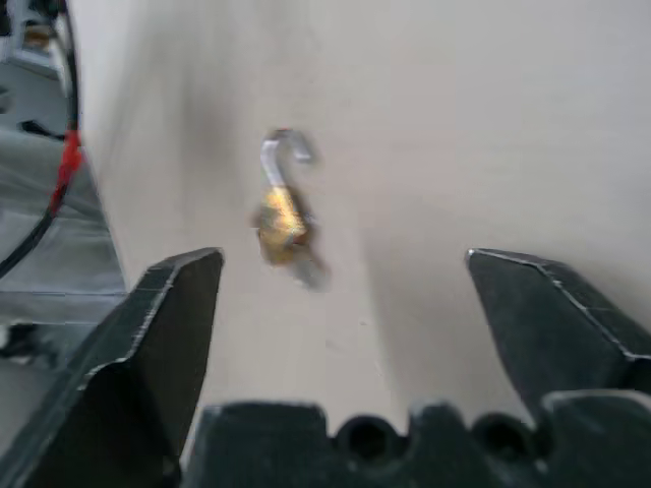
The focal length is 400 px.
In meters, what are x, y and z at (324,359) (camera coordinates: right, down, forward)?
(0.001, 0.042, 0.141)

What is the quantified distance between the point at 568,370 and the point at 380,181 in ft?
0.253

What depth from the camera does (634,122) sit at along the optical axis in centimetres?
8.4

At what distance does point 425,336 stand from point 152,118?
237mm

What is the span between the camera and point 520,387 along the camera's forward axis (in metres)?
0.082

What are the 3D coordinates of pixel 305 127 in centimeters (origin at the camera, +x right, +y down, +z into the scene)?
(-0.6, -4.4, 15.6)

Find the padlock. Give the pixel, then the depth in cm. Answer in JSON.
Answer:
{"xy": [280, 218], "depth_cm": 15.7}

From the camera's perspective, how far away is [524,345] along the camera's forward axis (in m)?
0.080

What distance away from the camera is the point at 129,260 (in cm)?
27.8

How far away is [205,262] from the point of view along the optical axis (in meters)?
0.088

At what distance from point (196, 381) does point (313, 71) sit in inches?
4.79

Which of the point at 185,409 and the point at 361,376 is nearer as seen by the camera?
the point at 185,409

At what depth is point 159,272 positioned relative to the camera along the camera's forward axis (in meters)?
0.074

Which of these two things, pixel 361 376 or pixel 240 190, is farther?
pixel 240 190

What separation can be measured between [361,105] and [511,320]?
3.39 inches

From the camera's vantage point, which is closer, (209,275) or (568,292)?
(568,292)

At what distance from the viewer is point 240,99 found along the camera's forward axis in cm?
19.0

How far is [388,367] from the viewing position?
0.398ft

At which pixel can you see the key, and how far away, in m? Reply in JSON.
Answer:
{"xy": [310, 275], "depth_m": 0.149}
